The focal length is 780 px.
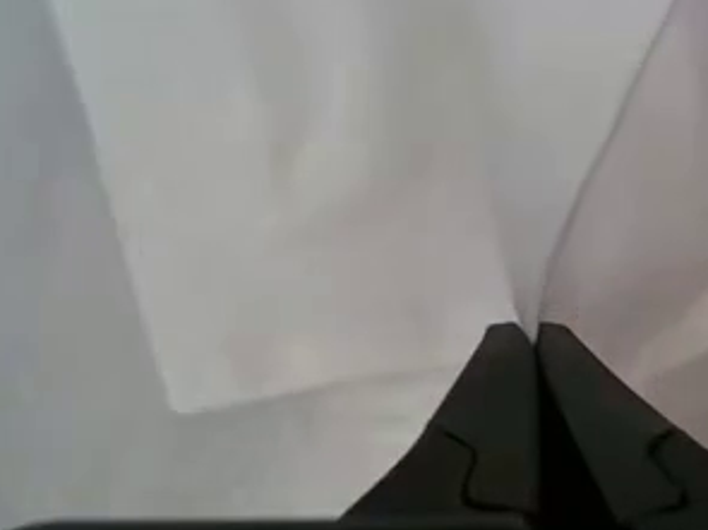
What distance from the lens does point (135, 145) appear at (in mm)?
195

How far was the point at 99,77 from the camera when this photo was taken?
19.1cm

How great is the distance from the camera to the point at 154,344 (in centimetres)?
21.1

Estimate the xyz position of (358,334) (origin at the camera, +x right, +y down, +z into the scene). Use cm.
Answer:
(0.2, 1.8, 20.5)

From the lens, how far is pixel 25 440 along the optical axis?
22.3cm

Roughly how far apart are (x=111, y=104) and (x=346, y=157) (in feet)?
0.191

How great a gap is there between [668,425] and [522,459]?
16mm

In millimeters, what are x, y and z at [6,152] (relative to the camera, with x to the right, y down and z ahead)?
(-85, -28, 201)

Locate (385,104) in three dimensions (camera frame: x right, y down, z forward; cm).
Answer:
(0.8, -3.8, 18.2)

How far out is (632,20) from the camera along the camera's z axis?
0.180m

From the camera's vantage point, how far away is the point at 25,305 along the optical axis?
213 millimetres

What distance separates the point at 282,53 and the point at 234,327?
0.233 ft

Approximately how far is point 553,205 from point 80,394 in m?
0.135

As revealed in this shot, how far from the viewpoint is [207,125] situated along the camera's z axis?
19.0cm

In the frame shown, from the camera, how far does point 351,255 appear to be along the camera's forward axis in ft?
0.649

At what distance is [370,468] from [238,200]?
8.4 cm

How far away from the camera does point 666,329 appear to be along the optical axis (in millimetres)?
210

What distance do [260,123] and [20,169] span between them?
0.207ft
